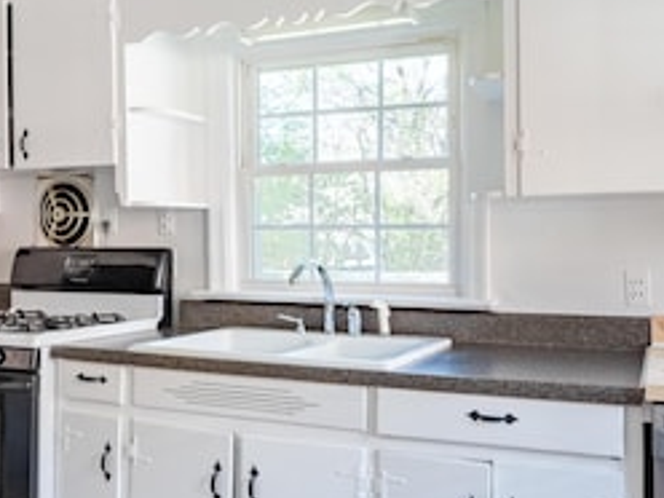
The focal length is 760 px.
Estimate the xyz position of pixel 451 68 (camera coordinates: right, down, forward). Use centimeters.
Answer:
(44, -66, 274)

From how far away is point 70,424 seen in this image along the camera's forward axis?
2605 mm

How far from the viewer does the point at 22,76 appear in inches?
124

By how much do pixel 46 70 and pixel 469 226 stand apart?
5.81 feet

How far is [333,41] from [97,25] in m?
0.89

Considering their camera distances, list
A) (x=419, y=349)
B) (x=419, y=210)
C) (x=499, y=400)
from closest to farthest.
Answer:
(x=499, y=400) < (x=419, y=349) < (x=419, y=210)

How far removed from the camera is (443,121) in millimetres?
2772

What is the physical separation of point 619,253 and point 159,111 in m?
1.79

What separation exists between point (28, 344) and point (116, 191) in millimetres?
738

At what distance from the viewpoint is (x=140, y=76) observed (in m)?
2.95

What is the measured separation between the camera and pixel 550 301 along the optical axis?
251 centimetres

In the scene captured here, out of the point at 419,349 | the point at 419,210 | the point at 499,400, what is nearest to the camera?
the point at 499,400

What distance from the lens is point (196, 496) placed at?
7.73 feet

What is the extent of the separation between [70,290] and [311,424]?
1523 millimetres

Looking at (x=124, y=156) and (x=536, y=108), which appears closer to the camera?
(x=536, y=108)

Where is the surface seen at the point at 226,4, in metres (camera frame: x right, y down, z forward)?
(-0.36, -0.86, 2.70)

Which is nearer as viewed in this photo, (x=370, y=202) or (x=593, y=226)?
(x=593, y=226)

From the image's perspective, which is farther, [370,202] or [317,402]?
[370,202]

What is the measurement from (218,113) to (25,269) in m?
1.08

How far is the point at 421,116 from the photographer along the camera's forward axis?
9.24 feet

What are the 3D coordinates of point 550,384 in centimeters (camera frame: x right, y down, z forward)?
(55, 34, 188)

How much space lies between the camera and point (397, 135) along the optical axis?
287cm

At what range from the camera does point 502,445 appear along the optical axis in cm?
195
